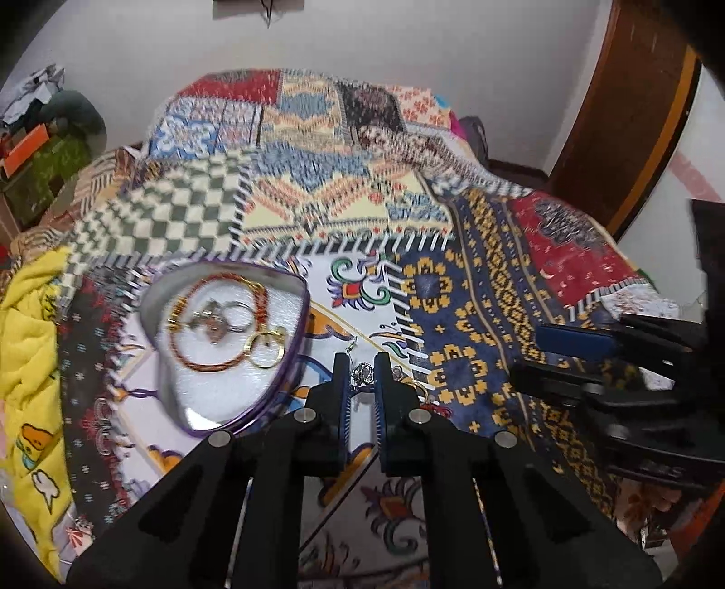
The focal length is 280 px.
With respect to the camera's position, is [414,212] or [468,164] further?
[468,164]

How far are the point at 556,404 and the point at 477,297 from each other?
12.0 centimetres

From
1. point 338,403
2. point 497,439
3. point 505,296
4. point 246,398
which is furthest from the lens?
point 505,296

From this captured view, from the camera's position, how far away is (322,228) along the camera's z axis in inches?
7.88

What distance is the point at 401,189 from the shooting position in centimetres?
24.4

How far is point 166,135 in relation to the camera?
1.092ft

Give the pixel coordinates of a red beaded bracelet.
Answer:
(204, 360)

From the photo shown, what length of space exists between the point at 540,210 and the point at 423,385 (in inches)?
10.21

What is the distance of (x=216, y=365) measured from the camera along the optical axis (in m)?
0.12

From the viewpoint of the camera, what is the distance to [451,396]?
0.496 ft

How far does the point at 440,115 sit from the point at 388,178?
0.52 meters

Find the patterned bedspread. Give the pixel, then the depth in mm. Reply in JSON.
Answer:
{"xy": [476, 281], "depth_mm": 212}

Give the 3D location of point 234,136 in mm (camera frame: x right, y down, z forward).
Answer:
(-241, -290, 420)

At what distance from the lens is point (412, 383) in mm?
155

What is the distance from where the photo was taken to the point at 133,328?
137 mm

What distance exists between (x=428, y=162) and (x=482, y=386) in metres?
0.45

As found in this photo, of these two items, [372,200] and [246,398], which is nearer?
[246,398]

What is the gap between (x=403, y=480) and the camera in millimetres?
117

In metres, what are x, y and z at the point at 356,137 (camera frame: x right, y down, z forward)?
(-0.013, -0.303, 0.486)
